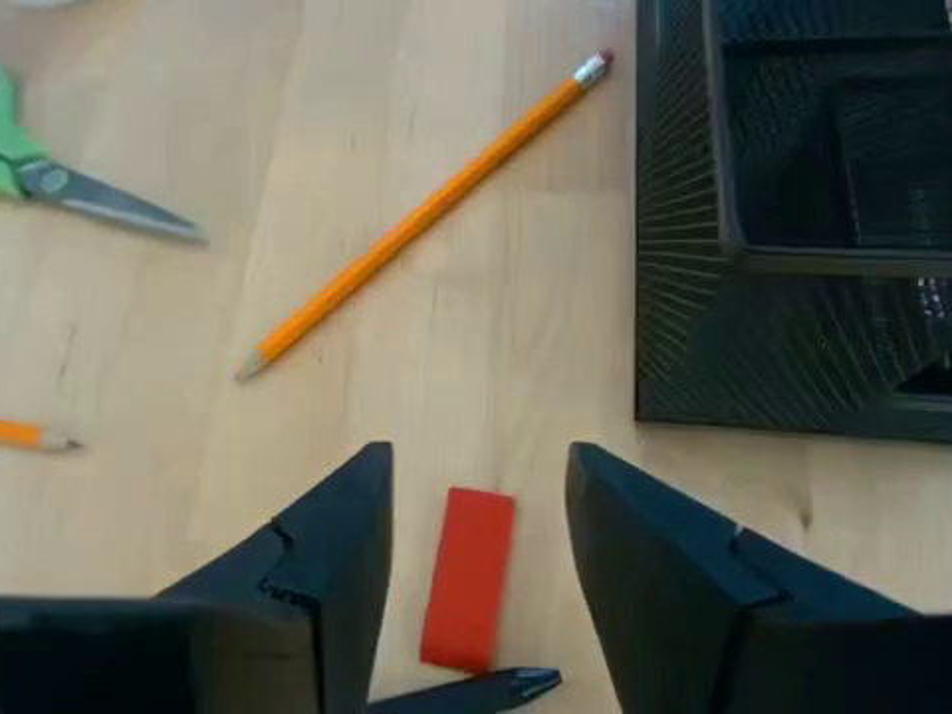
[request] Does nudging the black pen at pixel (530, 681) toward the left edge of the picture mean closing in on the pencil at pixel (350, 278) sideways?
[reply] yes
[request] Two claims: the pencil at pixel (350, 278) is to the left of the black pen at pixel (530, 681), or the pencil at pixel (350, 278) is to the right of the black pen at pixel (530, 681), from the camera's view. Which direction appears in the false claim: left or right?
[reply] right
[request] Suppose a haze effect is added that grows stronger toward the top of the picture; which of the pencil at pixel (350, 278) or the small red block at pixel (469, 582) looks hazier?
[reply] the pencil
